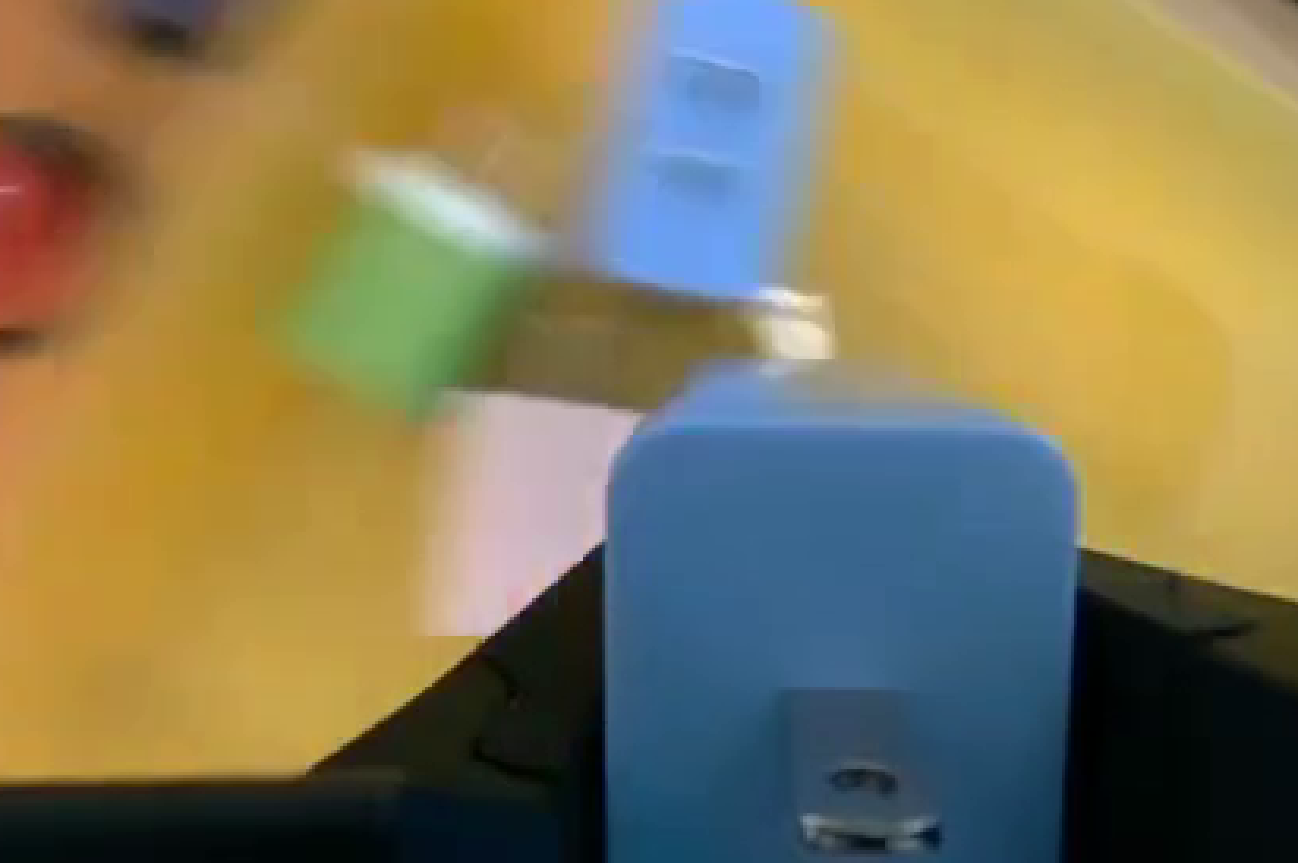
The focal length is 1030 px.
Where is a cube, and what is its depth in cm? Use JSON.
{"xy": [839, 656], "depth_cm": 6.6}
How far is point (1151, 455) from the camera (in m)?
0.22
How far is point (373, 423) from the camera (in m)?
0.21
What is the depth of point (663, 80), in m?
0.15
